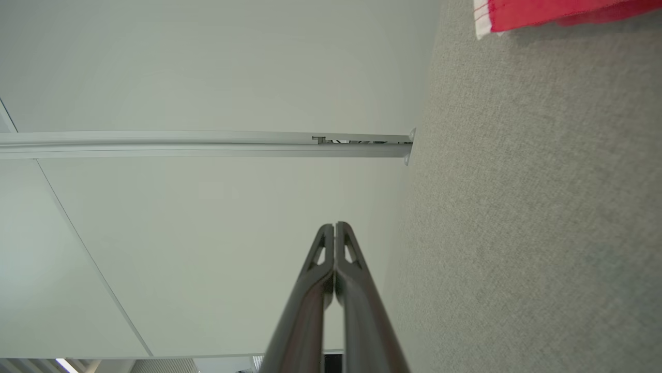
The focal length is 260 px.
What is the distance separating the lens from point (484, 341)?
8.47 inches

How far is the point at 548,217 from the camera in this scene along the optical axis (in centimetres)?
16.0

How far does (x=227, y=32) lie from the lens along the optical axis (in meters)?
0.543

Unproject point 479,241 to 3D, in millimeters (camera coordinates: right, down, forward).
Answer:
(134, 49, 229)

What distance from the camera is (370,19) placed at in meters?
0.520

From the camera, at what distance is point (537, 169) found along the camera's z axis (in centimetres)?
17.3

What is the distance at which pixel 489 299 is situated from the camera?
0.698ft

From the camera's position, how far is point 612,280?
11.7cm

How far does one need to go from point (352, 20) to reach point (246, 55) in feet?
0.786

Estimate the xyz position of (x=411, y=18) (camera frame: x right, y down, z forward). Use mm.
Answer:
(167, -345, 516)

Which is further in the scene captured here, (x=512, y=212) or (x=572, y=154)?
(x=512, y=212)

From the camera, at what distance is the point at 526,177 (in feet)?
0.596

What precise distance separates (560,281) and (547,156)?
0.256 ft

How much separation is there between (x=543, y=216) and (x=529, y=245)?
23 mm

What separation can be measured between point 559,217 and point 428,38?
1.682ft

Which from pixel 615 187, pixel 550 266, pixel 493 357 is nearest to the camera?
pixel 615 187

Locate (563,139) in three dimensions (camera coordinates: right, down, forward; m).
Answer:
(0.144, -0.030, 0.153)

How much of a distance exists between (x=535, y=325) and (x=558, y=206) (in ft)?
0.258

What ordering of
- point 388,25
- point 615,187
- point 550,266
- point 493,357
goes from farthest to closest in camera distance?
point 388,25 → point 493,357 → point 550,266 → point 615,187

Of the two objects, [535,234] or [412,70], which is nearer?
[535,234]

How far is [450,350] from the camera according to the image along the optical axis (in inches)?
11.01

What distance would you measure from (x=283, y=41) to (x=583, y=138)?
55.4 centimetres

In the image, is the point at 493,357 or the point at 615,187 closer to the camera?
the point at 615,187
